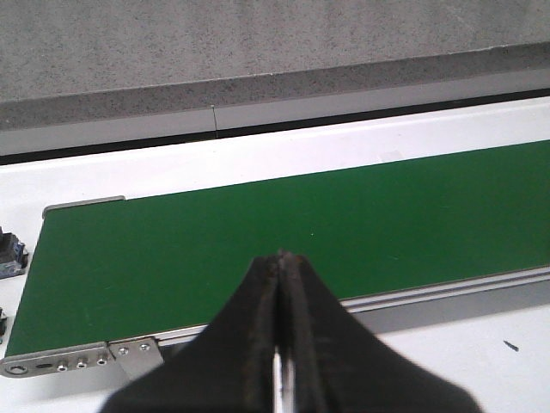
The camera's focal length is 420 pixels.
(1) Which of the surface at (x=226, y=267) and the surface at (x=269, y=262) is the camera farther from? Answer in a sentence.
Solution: The surface at (x=226, y=267) is farther.
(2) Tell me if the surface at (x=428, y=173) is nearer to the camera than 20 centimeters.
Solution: no
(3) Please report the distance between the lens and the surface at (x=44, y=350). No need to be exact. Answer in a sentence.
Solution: I'd estimate 31 centimeters.
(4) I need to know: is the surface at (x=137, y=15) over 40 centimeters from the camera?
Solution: yes
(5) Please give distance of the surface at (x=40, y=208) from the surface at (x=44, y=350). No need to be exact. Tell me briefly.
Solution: Roughly 24 centimeters in a straight line.
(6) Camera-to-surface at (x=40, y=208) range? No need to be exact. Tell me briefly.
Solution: Estimated at 51 centimeters.
